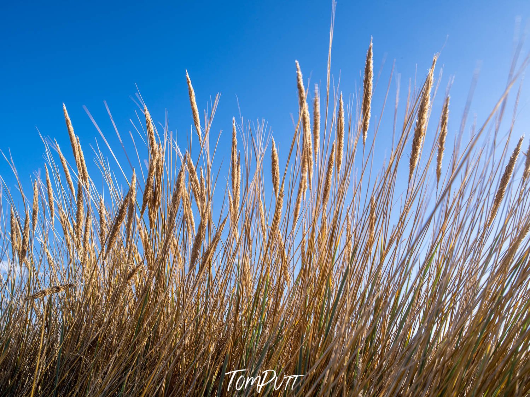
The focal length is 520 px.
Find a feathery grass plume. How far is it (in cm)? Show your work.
Location: (421, 122)
Edges: (409, 182), (435, 55)
Apparent size = sqrt((435 - 409)^2 + (182 - 55)^2) = 130 px
Real size ≈ 20.0 cm
Depth = focal length * real size / apparent size = 520 * 20.0 / 130 = 80.0 cm
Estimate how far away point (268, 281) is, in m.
0.940
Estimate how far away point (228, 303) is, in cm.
100.3
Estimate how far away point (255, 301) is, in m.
0.940
